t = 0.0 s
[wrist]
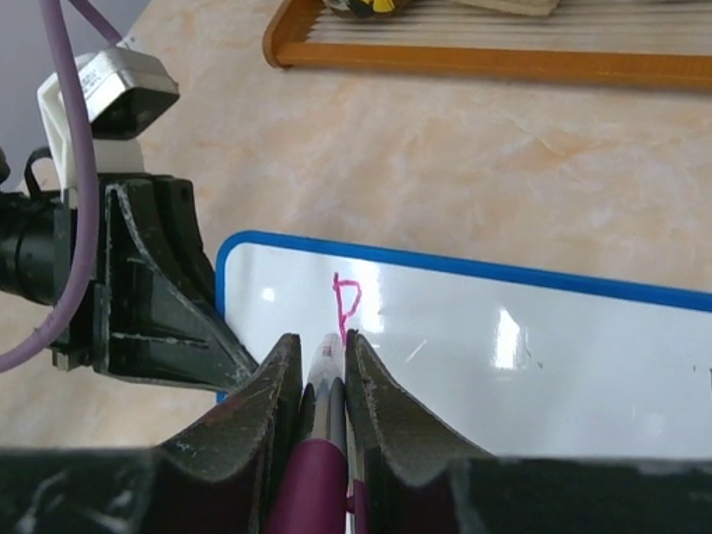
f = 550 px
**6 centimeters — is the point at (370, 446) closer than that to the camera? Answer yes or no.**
no

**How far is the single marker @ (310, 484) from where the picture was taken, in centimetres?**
8.0 centimeters or so.

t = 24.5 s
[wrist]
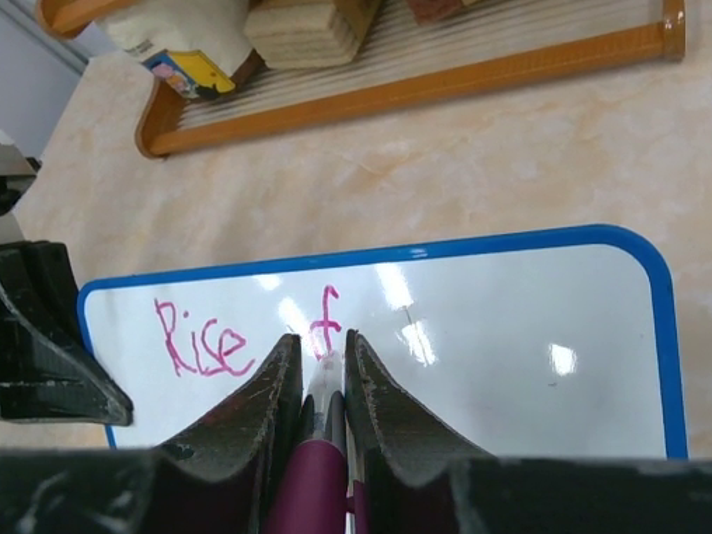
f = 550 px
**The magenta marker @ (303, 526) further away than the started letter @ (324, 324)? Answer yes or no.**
no

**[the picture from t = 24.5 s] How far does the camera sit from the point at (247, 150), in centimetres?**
Looks like 52.8 centimeters.

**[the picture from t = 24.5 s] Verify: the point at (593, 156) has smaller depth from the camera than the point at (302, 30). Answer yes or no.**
yes

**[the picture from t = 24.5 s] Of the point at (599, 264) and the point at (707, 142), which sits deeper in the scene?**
The point at (707, 142) is more distant.

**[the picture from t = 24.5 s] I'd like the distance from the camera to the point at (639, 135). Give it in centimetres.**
Approximately 34.1 centimeters.

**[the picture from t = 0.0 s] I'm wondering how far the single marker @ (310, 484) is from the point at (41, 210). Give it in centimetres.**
About 26.0 centimeters apart.

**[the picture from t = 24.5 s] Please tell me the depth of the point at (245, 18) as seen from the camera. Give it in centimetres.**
The camera is 51.2 centimeters from the point at (245, 18).

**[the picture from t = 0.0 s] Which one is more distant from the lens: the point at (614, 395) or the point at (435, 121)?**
The point at (435, 121) is further away.

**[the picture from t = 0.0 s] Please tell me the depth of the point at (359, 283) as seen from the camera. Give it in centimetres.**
About 24.1 centimeters from the camera.

